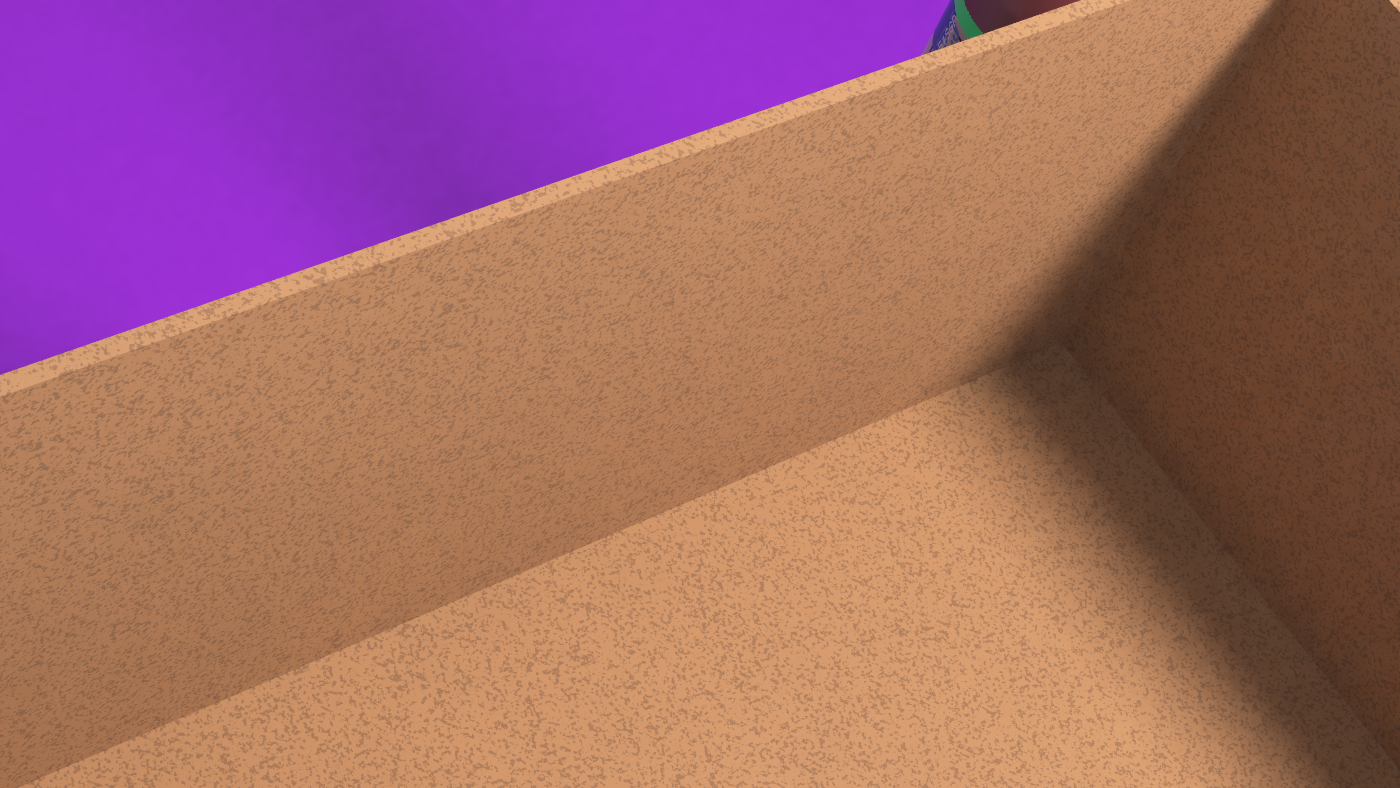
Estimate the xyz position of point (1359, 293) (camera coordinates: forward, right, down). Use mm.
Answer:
(1021, 213, -32)

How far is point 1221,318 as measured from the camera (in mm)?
1076

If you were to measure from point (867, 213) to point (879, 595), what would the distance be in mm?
162

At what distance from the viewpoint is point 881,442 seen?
3.591ft

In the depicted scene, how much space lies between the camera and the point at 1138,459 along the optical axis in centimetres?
112.6

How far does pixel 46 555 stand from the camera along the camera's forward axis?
0.81m

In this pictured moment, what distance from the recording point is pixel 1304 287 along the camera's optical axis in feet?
3.41

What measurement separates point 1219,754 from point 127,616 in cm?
38.5

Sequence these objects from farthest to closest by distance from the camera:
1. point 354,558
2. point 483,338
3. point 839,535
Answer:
point 839,535
point 354,558
point 483,338

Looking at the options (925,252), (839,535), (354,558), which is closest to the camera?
(354,558)

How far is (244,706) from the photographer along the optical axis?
3.145 feet

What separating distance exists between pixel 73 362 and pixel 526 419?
0.659 feet

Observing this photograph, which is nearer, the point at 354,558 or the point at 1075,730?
the point at 354,558

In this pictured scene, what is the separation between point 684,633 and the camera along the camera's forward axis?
1.02 meters

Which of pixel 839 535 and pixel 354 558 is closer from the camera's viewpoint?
pixel 354 558

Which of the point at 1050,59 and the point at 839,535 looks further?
the point at 839,535

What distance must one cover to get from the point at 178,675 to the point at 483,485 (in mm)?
105

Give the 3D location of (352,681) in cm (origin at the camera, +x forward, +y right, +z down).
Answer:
(97.5, -10.7, 8.9)

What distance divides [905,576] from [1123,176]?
0.15 metres

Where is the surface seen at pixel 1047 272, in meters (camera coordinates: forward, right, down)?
(1.080, 0.119, -0.041)

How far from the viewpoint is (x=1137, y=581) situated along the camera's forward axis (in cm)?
109.2

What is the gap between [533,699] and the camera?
0.99 m

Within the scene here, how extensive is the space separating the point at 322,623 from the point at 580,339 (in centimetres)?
12.9
